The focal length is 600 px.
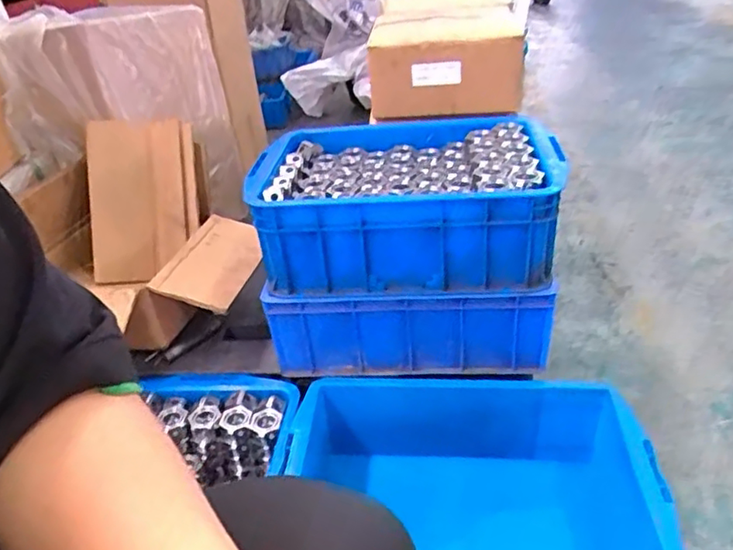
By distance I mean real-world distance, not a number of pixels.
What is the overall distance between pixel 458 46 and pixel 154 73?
631 millimetres

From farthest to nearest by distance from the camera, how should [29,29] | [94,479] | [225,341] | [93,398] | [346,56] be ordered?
[346,56], [29,29], [225,341], [93,398], [94,479]

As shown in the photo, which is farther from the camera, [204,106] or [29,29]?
[204,106]

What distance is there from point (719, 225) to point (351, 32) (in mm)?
1741

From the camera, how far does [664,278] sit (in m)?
1.337

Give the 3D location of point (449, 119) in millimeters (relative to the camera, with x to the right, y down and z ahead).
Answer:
(138, -259, 1007)

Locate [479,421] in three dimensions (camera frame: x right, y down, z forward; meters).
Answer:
(0.168, 0.218, 0.899)

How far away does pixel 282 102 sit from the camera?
2.776 m

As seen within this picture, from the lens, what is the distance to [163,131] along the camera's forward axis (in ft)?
3.698

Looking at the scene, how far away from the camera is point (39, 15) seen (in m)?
1.115

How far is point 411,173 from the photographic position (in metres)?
0.913

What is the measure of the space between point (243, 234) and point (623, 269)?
0.855 m

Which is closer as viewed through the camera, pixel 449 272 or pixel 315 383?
pixel 449 272

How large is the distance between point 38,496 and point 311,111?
266.6 cm

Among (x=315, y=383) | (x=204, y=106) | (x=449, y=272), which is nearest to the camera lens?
(x=449, y=272)

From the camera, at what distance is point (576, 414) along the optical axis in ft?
2.832

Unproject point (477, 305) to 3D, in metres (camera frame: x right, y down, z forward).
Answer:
(0.153, 0.042, 0.831)

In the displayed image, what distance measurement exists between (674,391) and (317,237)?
2.283ft

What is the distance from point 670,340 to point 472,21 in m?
0.716

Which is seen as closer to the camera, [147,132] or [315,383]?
[315,383]

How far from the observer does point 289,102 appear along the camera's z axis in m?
2.770

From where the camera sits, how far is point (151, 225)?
1.142 metres

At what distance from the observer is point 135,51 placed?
1.224 metres
